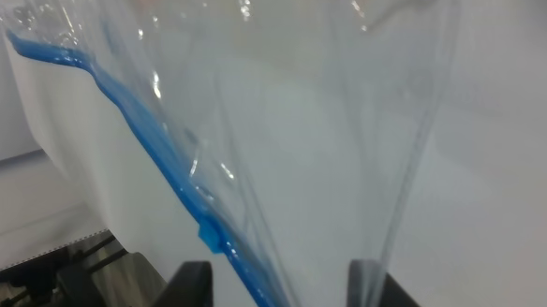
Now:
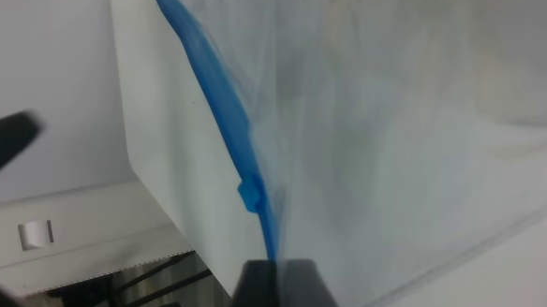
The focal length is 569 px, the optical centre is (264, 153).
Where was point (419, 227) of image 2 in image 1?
[229, 147]
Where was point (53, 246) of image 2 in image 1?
out of view
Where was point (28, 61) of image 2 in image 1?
out of view
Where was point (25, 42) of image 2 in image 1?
out of view
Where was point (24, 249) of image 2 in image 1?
out of view
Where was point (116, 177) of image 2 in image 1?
[23, 151]
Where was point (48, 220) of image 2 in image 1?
out of view
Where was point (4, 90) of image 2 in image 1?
out of view
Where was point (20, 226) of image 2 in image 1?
out of view
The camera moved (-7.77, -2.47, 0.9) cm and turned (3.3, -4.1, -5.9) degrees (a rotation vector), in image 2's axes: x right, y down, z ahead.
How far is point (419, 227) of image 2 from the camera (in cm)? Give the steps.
Match in image 1: (229, 147)
Lens distortion: small
With the camera's turn undone = (229, 147) rotated by (-3.3, 4.1, 5.9) degrees = (269, 178)
Shift in x = 269 - 419 = -150 px
Pixels from centre = 269 - 264 = 5 px
Depth = (focal length * move right - pixels from centre * move ahead) / shift = (569 * (-7.77) - 5 * 0.9) / (-150) = (-4421.13 - 4.5) / (-150) = -4425.63 / (-150) = 29.5 cm
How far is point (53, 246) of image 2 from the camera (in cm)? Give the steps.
Match in image 1: out of view, so can't triangulate
Estimated depth ≈ 143.3 cm
